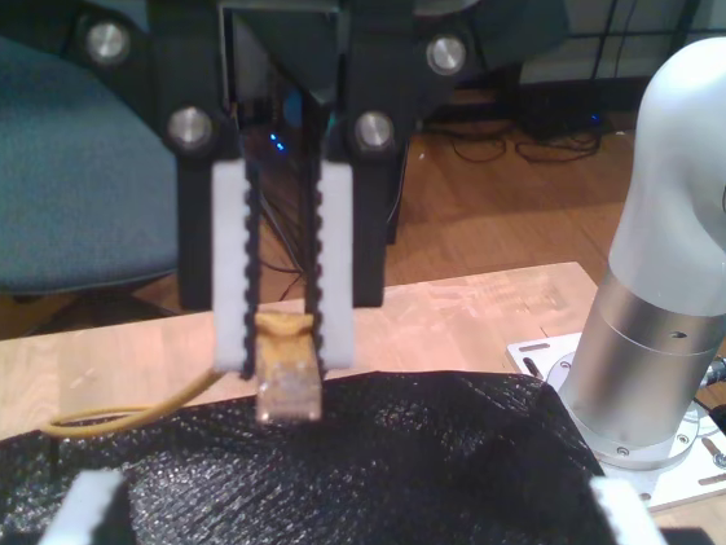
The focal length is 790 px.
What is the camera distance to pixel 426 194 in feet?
7.989

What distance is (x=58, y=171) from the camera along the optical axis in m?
1.307

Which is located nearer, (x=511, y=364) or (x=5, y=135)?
(x=511, y=364)

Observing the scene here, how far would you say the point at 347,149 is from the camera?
15.4cm

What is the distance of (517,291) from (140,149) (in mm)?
861

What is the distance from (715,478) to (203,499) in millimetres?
370

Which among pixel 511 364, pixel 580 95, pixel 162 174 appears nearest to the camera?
pixel 511 364

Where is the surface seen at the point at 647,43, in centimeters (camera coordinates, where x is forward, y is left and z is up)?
(275.0, -98.1, 78.8)

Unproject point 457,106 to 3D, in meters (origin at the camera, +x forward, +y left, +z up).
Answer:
(2.748, -0.327, 0.573)

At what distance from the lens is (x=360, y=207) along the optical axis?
0.156m

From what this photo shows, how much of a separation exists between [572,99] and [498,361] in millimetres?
2351

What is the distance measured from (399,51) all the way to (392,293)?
578 mm

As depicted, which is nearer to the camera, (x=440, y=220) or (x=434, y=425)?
(x=434, y=425)

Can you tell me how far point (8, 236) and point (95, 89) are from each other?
347 millimetres

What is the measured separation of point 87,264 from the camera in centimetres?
115.1

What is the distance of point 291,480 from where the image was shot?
1.498ft

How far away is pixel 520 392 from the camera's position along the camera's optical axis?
0.534 meters

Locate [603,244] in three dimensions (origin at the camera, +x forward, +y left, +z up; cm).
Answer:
(229.8, -70.0, 8.3)

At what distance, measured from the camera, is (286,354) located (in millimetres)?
153

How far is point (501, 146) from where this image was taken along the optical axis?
2686 millimetres

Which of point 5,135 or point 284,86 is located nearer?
point 5,135

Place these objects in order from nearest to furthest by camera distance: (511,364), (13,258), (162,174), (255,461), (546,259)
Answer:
(255,461), (511,364), (13,258), (162,174), (546,259)

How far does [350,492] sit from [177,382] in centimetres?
21.7
